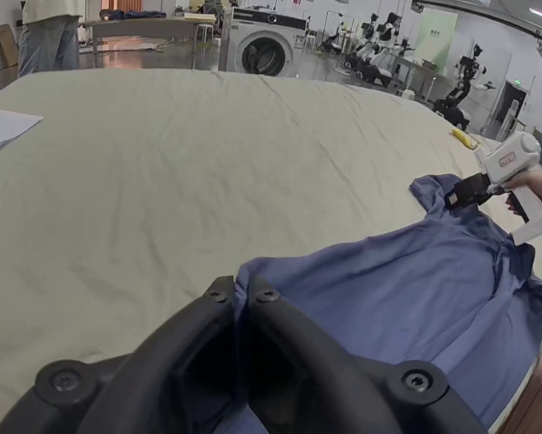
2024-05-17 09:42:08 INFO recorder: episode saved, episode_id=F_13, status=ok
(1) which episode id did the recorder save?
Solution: The recorder saved episode F_13.
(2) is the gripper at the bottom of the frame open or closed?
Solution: It's closed, pinching the edge of some fabric.
(3) Find the distance between the spot located at column 387, row 296 and the camera. Report lengths in cm. Round it.
Solution: 20
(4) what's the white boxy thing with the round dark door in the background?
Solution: a front-loading washing machine
(5) what is distance of the spot at pixel column 445, row 277 to the camera
Report lengths in cm. Round it.
Solution: 23
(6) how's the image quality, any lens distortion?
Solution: wide-angle distortion, slightly soft background
